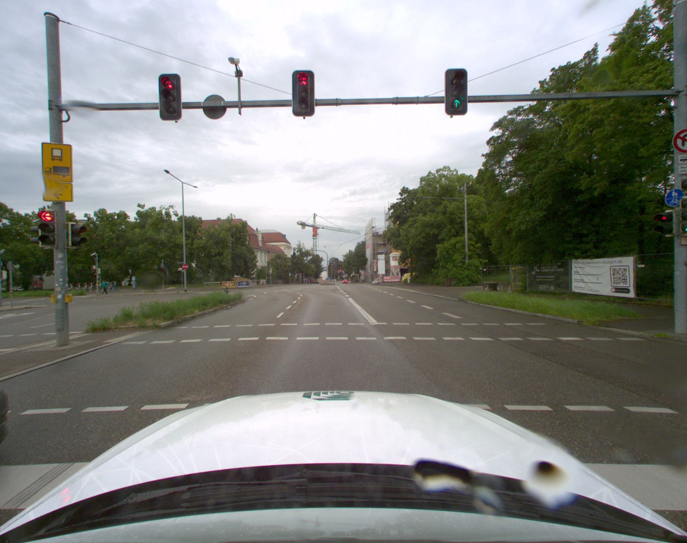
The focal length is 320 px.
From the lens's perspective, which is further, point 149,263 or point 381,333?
point 149,263

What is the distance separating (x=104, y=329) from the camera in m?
9.35

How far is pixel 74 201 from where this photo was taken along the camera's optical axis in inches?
282

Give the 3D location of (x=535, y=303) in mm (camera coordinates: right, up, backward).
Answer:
(7413, -1237, -12765)

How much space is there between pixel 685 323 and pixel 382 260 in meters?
63.6

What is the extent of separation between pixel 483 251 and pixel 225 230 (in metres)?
40.1

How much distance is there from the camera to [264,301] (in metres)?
18.4

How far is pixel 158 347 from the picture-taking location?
266 inches

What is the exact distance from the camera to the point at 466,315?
1209cm

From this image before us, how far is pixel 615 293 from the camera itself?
1509cm

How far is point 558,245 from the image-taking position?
1766 centimetres

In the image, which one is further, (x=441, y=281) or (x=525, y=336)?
(x=441, y=281)

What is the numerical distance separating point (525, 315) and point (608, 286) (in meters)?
6.51

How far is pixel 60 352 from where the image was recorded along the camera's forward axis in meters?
6.60

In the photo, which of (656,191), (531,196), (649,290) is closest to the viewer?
(656,191)

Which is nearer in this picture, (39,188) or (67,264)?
(39,188)

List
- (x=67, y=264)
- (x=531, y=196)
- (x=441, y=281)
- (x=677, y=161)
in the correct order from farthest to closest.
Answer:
(x=67, y=264), (x=441, y=281), (x=531, y=196), (x=677, y=161)

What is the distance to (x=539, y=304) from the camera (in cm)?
1240

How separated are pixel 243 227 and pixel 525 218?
52557mm

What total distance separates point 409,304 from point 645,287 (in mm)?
10393

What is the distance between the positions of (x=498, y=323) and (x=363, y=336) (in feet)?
16.4

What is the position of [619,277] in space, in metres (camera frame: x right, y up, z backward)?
(12.19, -0.26, -14.80)

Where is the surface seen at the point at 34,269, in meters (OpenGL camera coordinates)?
(-53.02, 0.37, -50.86)
